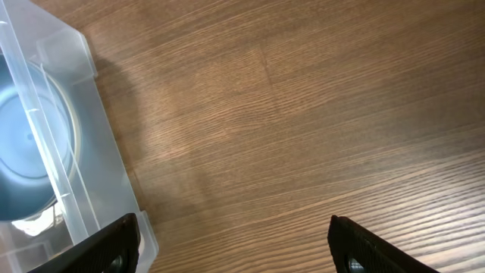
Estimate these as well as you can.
Q1. How far forward until the jaws are level with the container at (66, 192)? Reply in plain English.
A1. Measured along the approach axis, the fingertips are short of the container by 11.1 cm.

Q2. How much lateral travel brings the tool tip in line with the container? Reply in plain English.
A2. I need to move sideways to line up with the container, and the move is 16.2 cm to the left.

